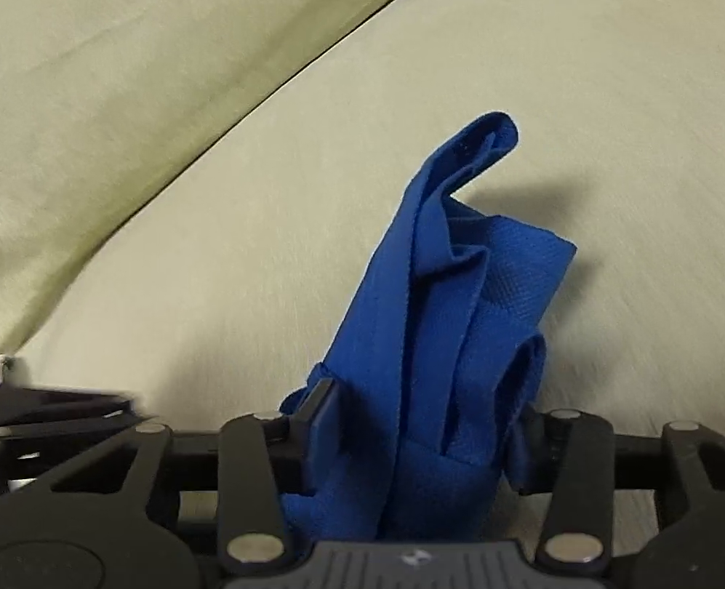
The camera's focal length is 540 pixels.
**Question:** Estimate the camera's range to pixel x=286, y=339.
1. 50.0 cm 2. 12.1 cm 3. 24.6 cm 4. 5.9 cm
**Answer:** 3

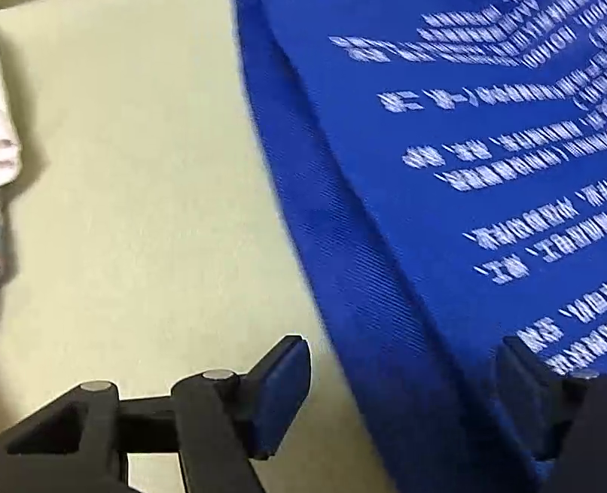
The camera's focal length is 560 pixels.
**Question:** Estimate the camera's range to pixel x=139, y=388.
1. 34.6 cm 2. 19.0 cm 3. 10.4 cm 4. 5.7 cm
**Answer:** 2

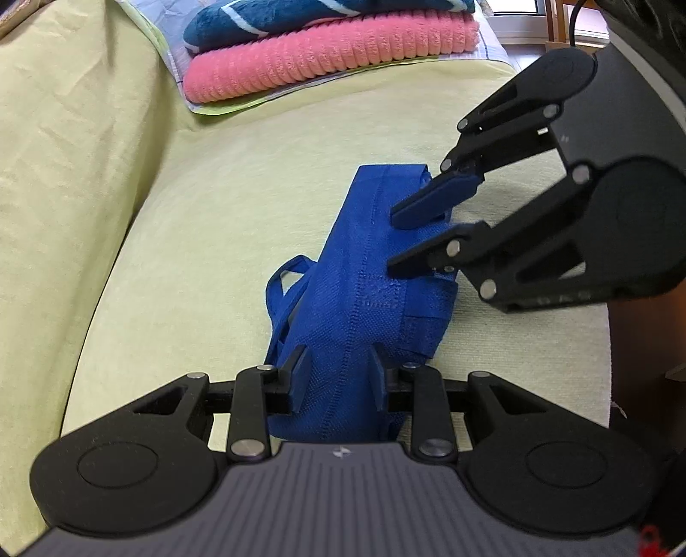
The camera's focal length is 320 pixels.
**Question:** Estimate the camera's range to pixel x=397, y=425.
1. 30.8 cm 2. 15.4 cm
**Answer:** 2

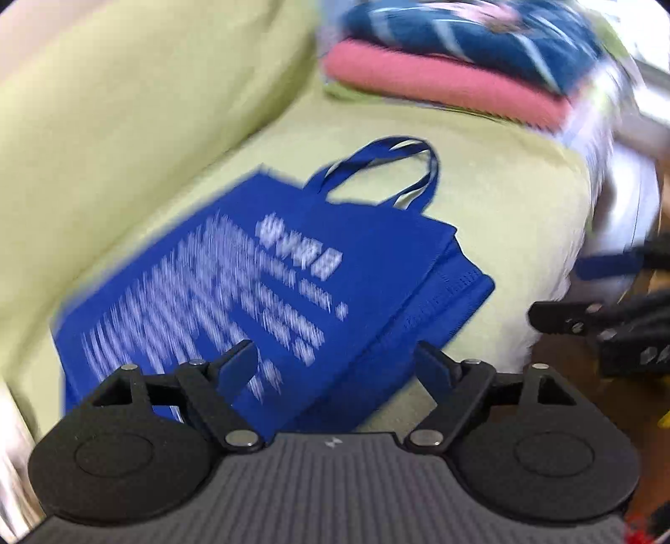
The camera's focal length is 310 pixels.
**Question:** Estimate the camera's range to pixel x=181, y=199.
1. 103.9 cm 2. 52.5 cm
**Answer:** 2

